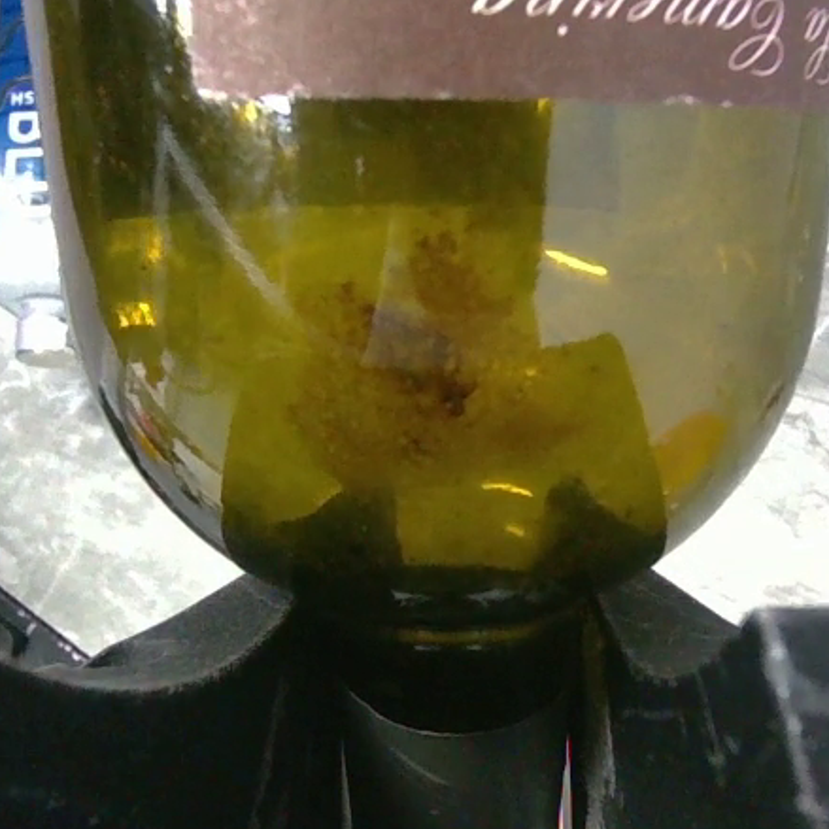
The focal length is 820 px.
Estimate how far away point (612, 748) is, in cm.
7.1
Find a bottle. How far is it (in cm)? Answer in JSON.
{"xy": [440, 180], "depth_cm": 6.6}
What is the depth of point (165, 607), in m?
0.48
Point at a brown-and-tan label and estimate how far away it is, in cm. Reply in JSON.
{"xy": [625, 29], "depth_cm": 6.5}
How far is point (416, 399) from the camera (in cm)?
7.2
